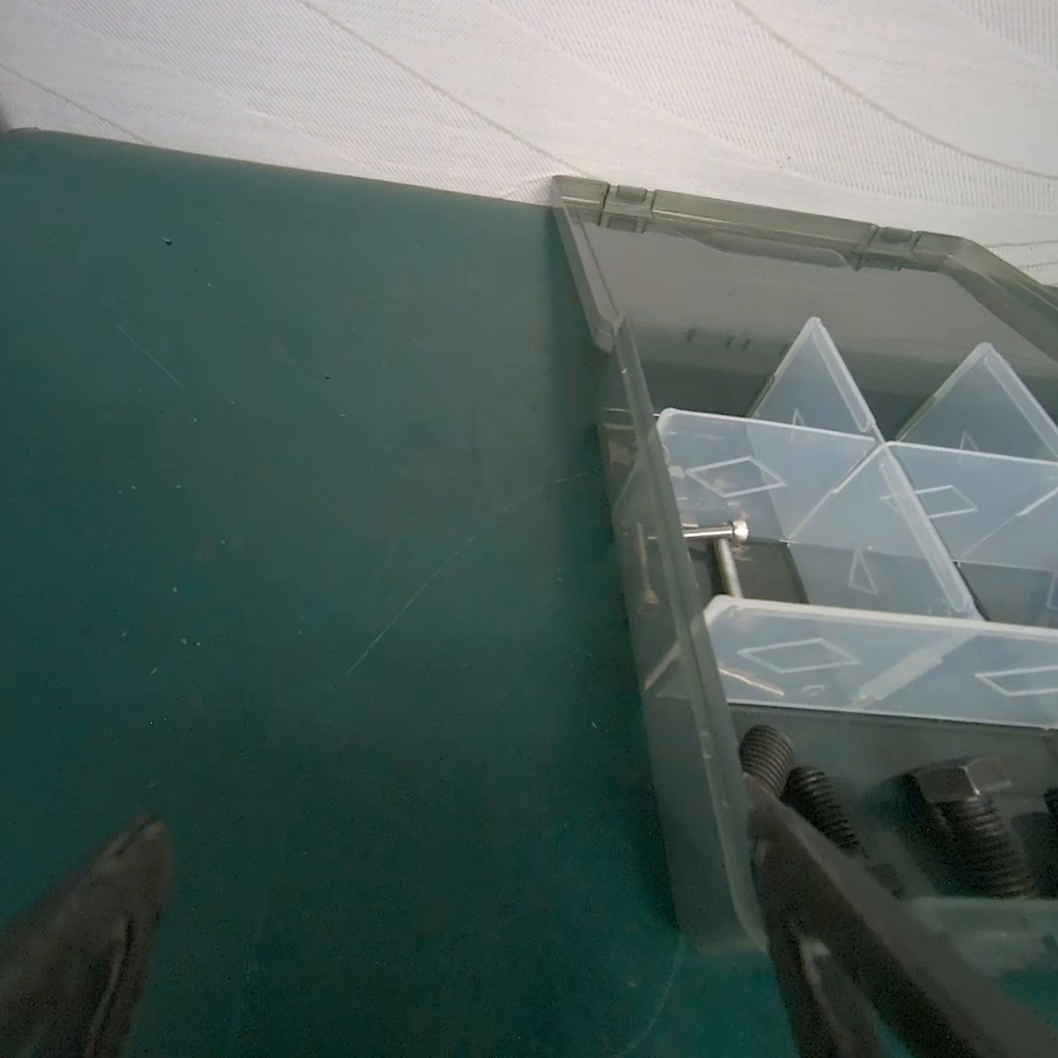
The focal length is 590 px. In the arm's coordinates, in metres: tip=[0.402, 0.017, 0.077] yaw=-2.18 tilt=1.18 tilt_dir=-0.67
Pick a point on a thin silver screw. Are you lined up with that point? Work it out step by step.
Thin silver screw: pixel (719, 544)
Going straight down, the gripper lands at: (419, 927)
Error right in the image ≈ 0.109 m
Error up in the image ≈ 0.111 m
Image right, in the arm's axes = (cos(yaw), sin(yaw)) = (cos(-2.18), sin(-2.18)) = (-0.572, -0.820)
Image up, in the arm's axes = (-sin(yaw), cos(yaw)) = (0.820, -0.572)
Move = error right · image right + error up · image up = 0.109 · (-0.572, -0.820) + 0.111 · (0.820, -0.572) = (0.029, -0.153) m
New position = tip + move = (0.402, 0.017) + (0.029, -0.153) = (0.431, -0.136) m
Distance to move = √(0.029² + (-0.153)²) = 0.156 m
Lined up (within 0.02 m)? 0.156 ≥ 0.02, so no
